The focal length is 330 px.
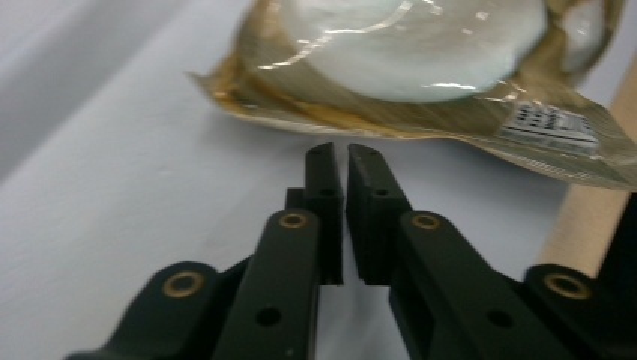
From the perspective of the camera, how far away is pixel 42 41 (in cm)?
12.5

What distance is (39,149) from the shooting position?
0.363ft

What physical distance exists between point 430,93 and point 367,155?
0.104 ft

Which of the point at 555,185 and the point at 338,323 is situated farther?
the point at 555,185

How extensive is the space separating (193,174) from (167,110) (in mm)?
28

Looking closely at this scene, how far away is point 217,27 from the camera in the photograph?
133 mm

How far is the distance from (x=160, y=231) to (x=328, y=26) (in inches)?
3.36

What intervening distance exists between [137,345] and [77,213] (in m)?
0.077

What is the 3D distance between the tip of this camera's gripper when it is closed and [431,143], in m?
0.040

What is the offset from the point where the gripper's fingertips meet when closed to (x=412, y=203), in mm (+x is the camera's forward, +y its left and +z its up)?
(1, -23, -2)

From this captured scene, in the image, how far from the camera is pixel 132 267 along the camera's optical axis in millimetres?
100

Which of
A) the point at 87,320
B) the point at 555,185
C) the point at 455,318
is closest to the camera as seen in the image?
the point at 455,318

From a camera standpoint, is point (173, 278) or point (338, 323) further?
point (338, 323)

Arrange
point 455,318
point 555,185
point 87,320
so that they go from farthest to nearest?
point 555,185, point 87,320, point 455,318

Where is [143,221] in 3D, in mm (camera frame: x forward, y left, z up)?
(105, 56, -14)

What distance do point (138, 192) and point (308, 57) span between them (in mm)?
72

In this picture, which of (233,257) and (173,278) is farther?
(233,257)

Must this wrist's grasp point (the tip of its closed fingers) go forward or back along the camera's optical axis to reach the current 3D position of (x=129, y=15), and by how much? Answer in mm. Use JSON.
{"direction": "forward", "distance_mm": 20}

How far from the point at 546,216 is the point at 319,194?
0.088 meters

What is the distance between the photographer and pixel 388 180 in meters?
0.084

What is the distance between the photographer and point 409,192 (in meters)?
0.114

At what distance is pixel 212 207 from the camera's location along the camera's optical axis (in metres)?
0.108

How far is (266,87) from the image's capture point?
0.111 metres

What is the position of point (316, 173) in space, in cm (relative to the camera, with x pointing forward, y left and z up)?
(8.8, 0.0, 0.2)

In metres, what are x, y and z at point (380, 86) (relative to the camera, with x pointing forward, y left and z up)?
(0.106, -0.021, 0.030)

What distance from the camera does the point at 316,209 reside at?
79mm

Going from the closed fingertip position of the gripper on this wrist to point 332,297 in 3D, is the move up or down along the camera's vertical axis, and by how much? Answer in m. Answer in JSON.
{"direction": "down", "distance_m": 0.030}
